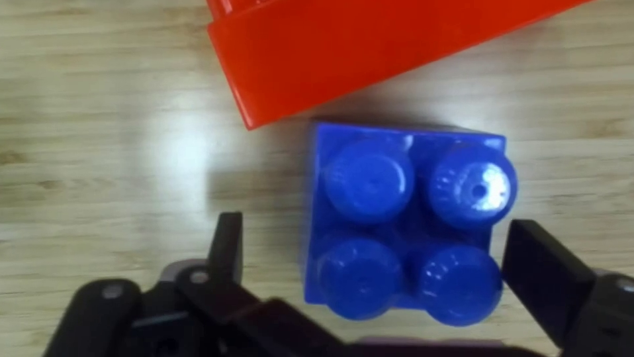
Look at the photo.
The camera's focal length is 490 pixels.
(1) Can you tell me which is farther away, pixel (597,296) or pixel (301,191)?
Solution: Pixel (301,191).
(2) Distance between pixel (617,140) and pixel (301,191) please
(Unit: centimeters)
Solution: It comes to 13.2 centimetres.
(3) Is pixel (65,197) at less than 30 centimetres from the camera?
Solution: Yes
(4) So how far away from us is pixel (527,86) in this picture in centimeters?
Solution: Around 20.1 centimetres.
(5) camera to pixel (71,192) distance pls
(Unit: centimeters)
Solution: The camera is 19.7 centimetres from pixel (71,192).
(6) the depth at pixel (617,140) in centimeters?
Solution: Estimated at 20.8 centimetres.
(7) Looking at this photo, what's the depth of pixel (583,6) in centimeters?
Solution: Roughly 19.6 centimetres.
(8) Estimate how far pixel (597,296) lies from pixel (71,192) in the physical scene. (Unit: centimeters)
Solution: Somewhere around 18.7 centimetres.
